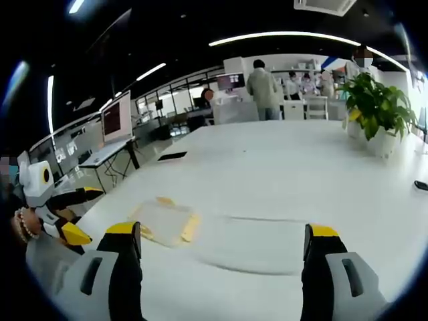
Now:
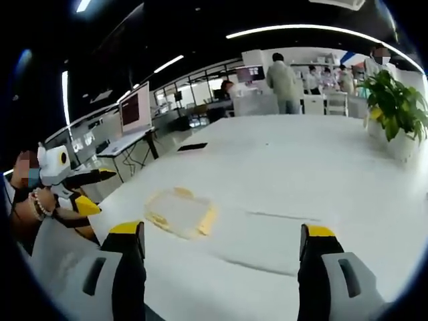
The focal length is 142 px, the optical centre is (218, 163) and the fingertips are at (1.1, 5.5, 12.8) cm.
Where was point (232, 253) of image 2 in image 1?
[216, 257]
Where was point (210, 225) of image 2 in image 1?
[192, 232]
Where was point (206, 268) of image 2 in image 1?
[192, 274]
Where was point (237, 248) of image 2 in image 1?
[220, 253]
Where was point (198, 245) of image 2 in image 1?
[182, 252]
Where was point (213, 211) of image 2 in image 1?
[195, 218]
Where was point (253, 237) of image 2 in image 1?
[236, 241]
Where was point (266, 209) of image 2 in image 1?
[248, 214]
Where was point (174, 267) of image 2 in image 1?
[160, 275]
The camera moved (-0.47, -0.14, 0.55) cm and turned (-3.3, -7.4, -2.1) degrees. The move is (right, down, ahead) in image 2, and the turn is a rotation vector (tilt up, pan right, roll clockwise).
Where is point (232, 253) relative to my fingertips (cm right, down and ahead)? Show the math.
In image 1: (216, 257)
Lens distortion: too large to triangulate
Depth ≈ 19.5 cm
Right of the camera ≈ 2.2 cm
Down from the camera ≈ 14.6 cm
From the fingertips = (right, down, depth) - fingertips = (2.2, 14.6, 19.5) - (1.1, 5.5, 12.8) = (1.1, 9.1, 6.7) cm
Is that point where the fingertips would close? no
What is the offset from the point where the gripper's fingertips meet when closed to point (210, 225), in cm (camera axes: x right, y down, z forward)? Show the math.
In image 1: (192, 232)
Lens distortion: small
With the camera's turn undone = (192, 232) rotated by (3.3, 7.4, 2.1) degrees = (209, 221)
Shift in y = 221 - 225 = -4 px, too small to triangulate
Depth ≈ 25.6 cm
Right of the camera ≈ -1.7 cm
Down from the camera ≈ 12.2 cm
From the fingertips = (right, down, depth) - fingertips = (-1.7, 12.2, 25.6) - (1.1, 5.5, 12.8) = (-2.8, 6.7, 12.8) cm
Is that point where the fingertips would close? no
